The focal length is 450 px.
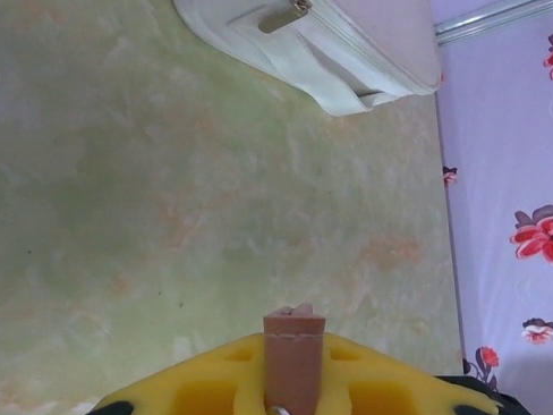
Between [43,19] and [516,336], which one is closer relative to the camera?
[43,19]

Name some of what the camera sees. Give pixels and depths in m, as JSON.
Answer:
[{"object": "big white rounded case", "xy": [303, 3], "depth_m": 0.254}]

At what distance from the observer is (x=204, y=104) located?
298 mm

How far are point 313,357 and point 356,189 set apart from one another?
1.315ft

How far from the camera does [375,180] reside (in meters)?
0.493

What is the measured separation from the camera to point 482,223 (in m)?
0.708

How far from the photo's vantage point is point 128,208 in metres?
0.244

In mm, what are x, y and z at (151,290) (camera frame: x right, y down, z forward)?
(-69, 46, 249)

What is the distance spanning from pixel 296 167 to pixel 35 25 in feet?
0.711

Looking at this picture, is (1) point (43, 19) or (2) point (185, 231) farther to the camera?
(2) point (185, 231)

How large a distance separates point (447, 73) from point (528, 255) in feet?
1.096

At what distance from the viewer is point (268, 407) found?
0.062 m

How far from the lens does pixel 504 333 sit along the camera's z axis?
2.212 ft

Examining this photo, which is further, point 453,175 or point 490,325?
point 453,175

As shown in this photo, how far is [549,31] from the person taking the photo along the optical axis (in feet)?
2.187

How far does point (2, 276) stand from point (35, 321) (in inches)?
0.98

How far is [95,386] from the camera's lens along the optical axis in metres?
0.219

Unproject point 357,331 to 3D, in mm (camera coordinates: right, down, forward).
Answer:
(76, 116, 421)
